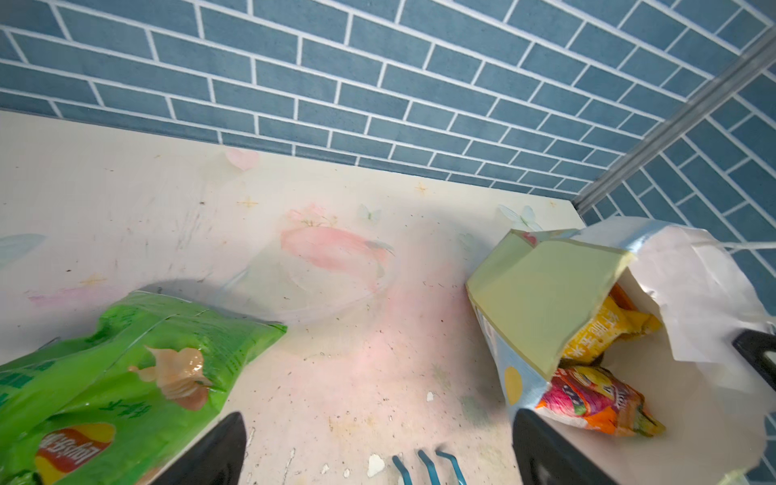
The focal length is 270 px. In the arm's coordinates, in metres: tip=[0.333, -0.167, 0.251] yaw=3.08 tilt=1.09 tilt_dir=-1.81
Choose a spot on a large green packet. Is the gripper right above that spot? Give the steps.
Large green packet: pixel (106, 401)
Going straight down, the gripper lands at: (299, 451)
Offset right in the picture ~ -0.137 m
Offset up in the picture ~ 0.023 m
Picture right, in the arm's axes = (cos(yaw), sin(yaw)) = (cos(3.08), sin(3.08)) = (-0.998, 0.062)
Picture up, in the arm's axes = (-sin(yaw), cos(yaw)) = (-0.062, -0.998)
Move = offset right * picture right + offset up * picture up = -0.137 * (-0.998, 0.062) + 0.023 * (-0.062, -0.998) = (0.135, -0.031) m
New position = tip + move = (0.333, -0.167) + (0.135, -0.031) = (0.468, -0.198) m
Distance to move = sqrt(0.135**2 + (-0.031)**2) = 0.139 m
Lined up (within 0.02 m)? 0.139 >= 0.02, so no
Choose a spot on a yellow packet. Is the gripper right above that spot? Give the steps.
Yellow packet: pixel (615, 324)
Going straight down, the gripper lands at: (299, 451)
Offset right in the picture ~ 0.338 m
Offset up in the picture ~ 0.116 m
Picture right, in the arm's axes = (cos(yaw), sin(yaw)) = (cos(3.08), sin(3.08)) = (-0.998, 0.062)
Picture up, in the arm's axes = (-sin(yaw), cos(yaw)) = (-0.062, -0.998)
Move = offset right * picture right + offset up * picture up = 0.338 * (-0.998, 0.062) + 0.116 * (-0.062, -0.998) = (-0.345, -0.095) m
New position = tip + move = (0.333, -0.167) + (-0.345, -0.095) = (-0.012, -0.262) m
Distance to move = sqrt((-0.345)**2 + (-0.095)**2) = 0.358 m
Lined up (within 0.02 m)? 0.358 >= 0.02, so no
